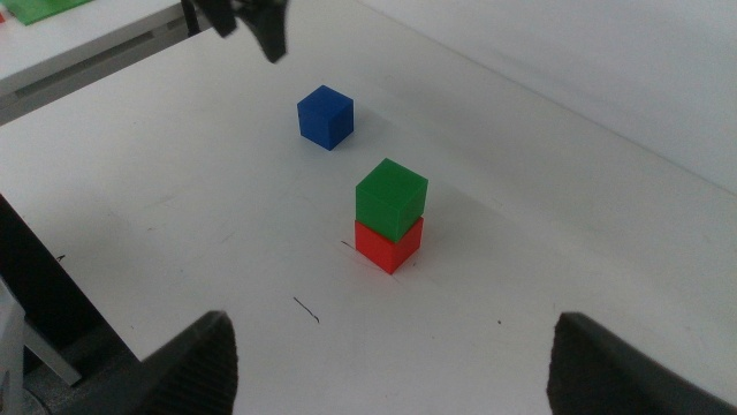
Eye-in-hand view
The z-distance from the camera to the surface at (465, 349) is 0.490 meters.
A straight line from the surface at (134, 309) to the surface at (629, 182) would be 0.579 meters long.
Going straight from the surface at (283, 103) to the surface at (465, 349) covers 0.420 meters.
